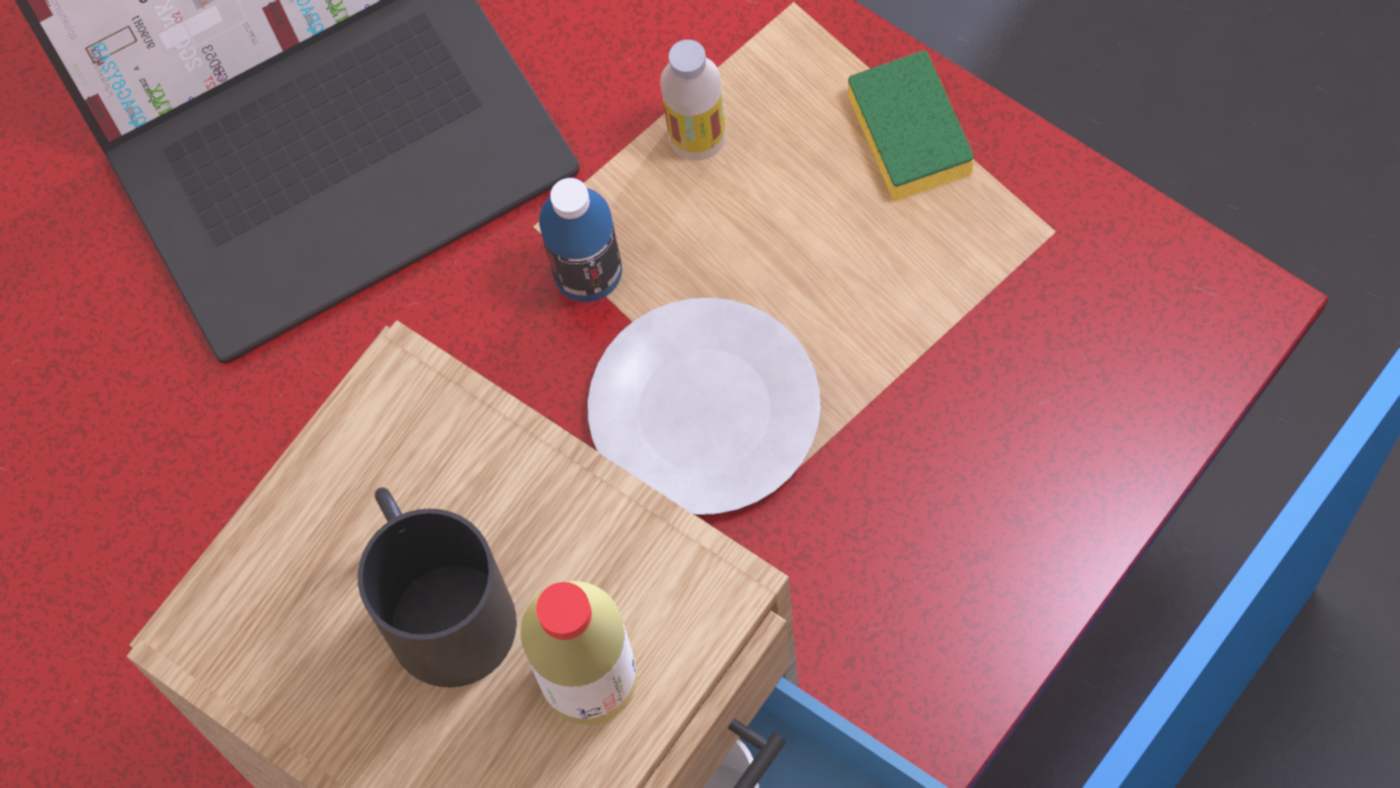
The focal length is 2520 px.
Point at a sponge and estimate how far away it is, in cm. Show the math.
Pixel: (910, 125)
Endpoints: (884, 64), (937, 186)
Size in pixels = sqrt((937 - 884)^2 + (186 - 64)^2) = 133 px
Real size ≈ 11.9 cm
Depth = focal length * real size / size in pixels = 2520 * 11.9 / 133 = 225.5 cm
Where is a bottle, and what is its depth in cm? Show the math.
Pixel: (580, 242)
Endpoints: (545, 248), (614, 231)
Size in pixels = sqrt((614 - 545)^2 + (248 - 231)^2) = 71 px
Real size ≈ 5.9 cm
Depth = focal length * real size / size in pixels = 2520 * 5.9 / 71 = 209.4 cm
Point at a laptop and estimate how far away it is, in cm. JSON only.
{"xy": [300, 141], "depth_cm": 222.4}
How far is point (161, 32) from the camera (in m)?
2.180
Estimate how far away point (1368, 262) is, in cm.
283.6
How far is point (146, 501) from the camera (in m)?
2.119
